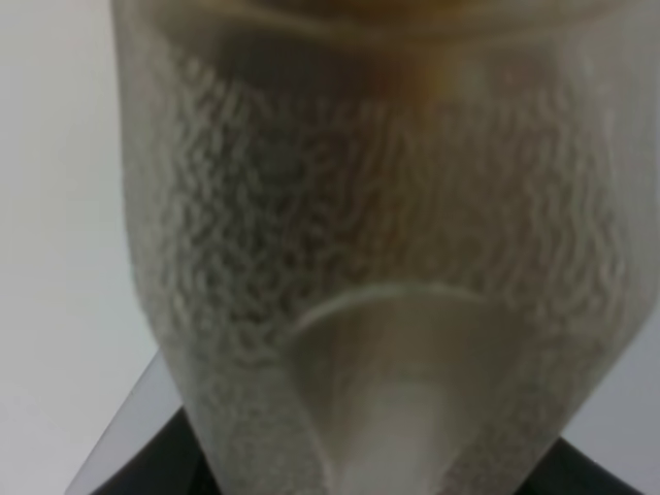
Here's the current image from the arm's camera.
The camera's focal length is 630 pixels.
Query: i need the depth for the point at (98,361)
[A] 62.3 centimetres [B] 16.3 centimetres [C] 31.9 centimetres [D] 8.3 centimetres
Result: C
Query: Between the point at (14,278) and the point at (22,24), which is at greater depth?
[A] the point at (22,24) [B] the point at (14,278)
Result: B
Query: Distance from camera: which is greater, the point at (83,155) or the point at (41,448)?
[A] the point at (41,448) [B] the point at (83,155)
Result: A
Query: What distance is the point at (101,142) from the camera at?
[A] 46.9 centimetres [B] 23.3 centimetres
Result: B
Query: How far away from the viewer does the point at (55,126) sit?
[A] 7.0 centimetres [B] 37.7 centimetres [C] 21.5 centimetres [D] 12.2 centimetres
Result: C
